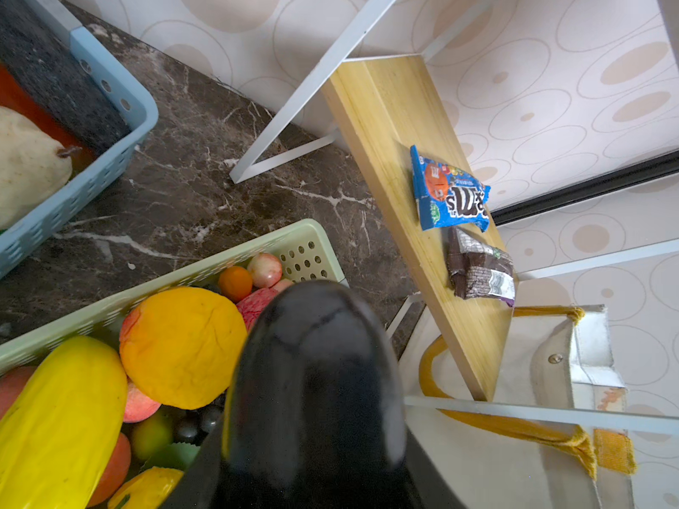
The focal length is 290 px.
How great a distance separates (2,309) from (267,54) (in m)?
0.332

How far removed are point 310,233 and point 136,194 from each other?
161 millimetres

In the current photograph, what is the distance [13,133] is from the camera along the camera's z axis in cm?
13.2

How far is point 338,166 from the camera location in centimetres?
45.2

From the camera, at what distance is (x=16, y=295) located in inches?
6.73

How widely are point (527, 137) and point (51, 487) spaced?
2.210ft

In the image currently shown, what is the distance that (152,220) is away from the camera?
24.2 cm

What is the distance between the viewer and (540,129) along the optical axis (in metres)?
0.511

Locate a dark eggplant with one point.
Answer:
(315, 374)

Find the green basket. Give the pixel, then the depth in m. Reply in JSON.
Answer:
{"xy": [126, 303], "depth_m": 0.152}

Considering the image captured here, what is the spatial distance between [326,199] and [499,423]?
0.305 m

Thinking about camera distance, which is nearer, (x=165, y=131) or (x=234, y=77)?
(x=165, y=131)

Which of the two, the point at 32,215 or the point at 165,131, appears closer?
the point at 32,215

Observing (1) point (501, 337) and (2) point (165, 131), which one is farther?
(1) point (501, 337)

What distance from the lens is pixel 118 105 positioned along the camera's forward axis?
7.28 inches

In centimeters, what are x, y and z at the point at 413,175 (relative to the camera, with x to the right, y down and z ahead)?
(6.0, -6.1, 24.2)

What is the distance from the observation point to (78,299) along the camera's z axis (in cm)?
19.4

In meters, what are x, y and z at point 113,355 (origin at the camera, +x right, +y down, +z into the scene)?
(-0.129, 0.054, 0.149)

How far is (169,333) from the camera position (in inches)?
5.76
